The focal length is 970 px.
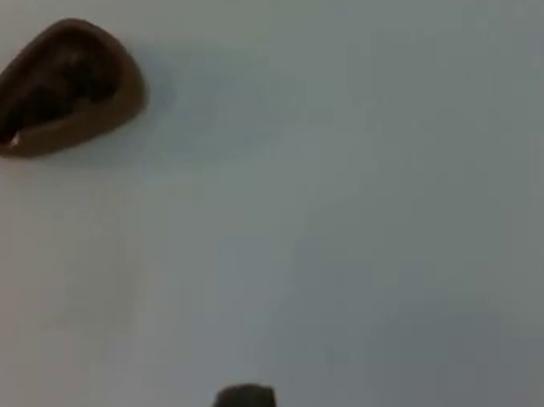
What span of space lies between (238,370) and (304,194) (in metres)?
0.104

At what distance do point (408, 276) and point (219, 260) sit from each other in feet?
0.322

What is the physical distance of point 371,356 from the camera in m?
0.474

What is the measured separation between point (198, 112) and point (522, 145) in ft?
0.599

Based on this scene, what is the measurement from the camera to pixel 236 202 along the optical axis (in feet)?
1.726

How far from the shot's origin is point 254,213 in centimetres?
52.1

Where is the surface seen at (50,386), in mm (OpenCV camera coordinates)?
(-106, 89, 481)

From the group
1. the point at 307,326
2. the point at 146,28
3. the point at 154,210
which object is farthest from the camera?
the point at 146,28

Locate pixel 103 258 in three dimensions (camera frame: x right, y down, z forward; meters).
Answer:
(-0.087, 0.029, 0.515)

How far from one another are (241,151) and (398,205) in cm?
9.3

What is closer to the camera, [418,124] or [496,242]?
[496,242]

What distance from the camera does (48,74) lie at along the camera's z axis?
0.558m

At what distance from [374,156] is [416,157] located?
2.3 centimetres

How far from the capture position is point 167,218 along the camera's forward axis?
0.524m

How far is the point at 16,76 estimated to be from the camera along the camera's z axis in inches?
21.50

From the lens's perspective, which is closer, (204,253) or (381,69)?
(204,253)

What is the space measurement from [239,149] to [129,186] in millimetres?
64

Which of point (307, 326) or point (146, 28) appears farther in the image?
point (146, 28)

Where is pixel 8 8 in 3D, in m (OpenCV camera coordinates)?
(-0.162, -0.120, 0.612)

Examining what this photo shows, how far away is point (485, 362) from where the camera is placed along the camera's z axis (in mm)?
467

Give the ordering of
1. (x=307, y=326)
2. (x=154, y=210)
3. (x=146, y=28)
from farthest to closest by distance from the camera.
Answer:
(x=146, y=28)
(x=154, y=210)
(x=307, y=326)

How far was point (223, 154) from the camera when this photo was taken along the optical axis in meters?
0.543

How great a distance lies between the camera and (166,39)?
59.0 cm
